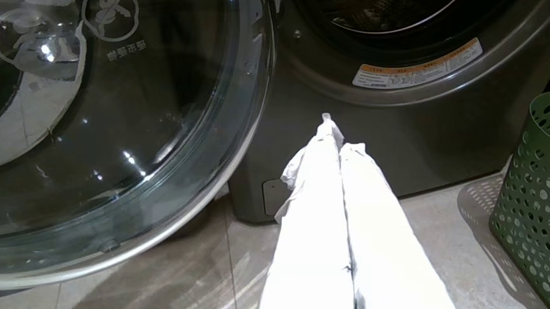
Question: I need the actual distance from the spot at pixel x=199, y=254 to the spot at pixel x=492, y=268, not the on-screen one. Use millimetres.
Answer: 602mm.

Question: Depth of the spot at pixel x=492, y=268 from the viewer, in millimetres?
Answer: 795mm.

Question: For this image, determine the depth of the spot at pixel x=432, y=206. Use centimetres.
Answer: 91.9cm.

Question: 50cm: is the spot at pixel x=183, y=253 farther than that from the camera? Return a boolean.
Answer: True

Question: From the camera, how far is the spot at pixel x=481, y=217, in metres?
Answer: 0.887m.

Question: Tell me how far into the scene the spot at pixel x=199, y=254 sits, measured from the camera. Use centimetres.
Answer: 86.3cm.

